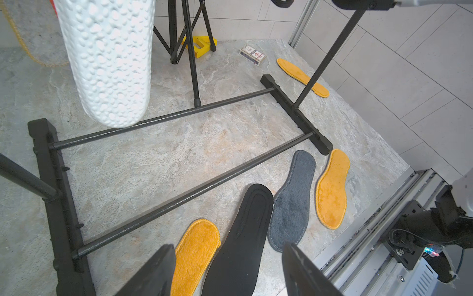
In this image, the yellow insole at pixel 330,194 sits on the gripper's right.
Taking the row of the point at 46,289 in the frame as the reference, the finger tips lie above it.
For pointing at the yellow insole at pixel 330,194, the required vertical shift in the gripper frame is down.
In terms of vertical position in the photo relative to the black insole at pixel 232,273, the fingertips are further up.
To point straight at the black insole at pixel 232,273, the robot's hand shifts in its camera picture down.
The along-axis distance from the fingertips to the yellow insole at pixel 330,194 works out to 251 mm.
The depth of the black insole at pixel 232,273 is 266 mm.
